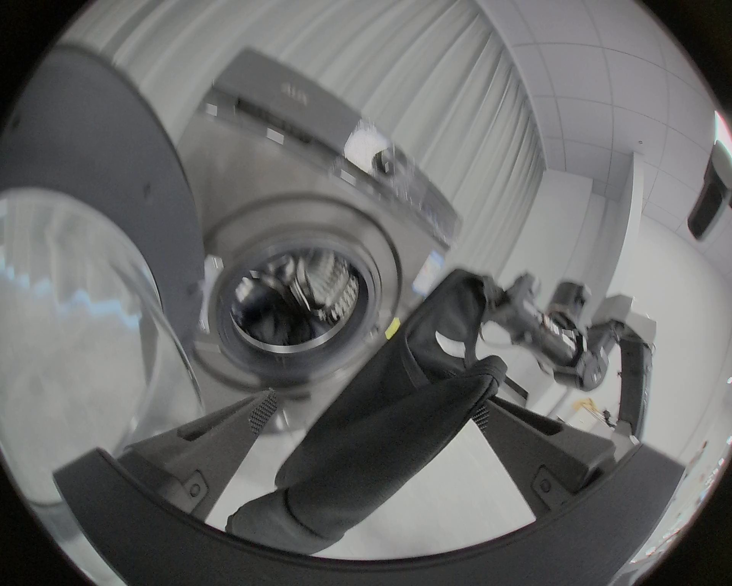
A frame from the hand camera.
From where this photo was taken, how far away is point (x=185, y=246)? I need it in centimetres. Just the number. 15.9
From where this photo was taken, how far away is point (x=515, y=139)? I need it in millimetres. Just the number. 1284
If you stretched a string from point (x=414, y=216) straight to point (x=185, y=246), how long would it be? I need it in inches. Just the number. 15.1
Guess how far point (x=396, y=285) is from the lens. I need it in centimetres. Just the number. 46.5
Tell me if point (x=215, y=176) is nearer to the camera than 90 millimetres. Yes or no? No.
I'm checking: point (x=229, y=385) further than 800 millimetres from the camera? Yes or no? No.
